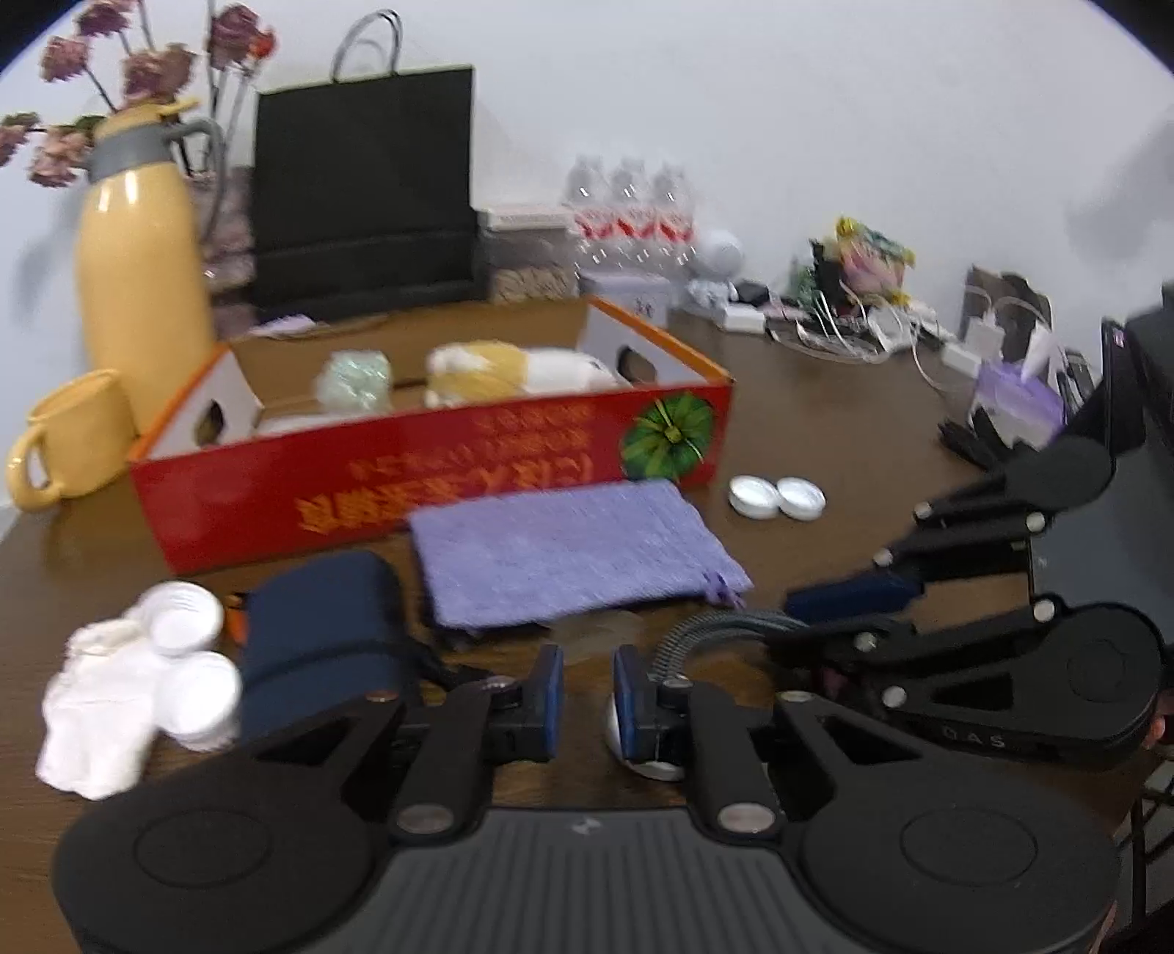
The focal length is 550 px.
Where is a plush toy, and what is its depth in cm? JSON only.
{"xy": [475, 372], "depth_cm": 32.3}
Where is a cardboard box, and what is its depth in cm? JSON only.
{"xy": [226, 494], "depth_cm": 22.1}
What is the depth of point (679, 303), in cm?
76.1
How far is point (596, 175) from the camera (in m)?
0.615
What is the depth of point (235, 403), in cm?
35.0
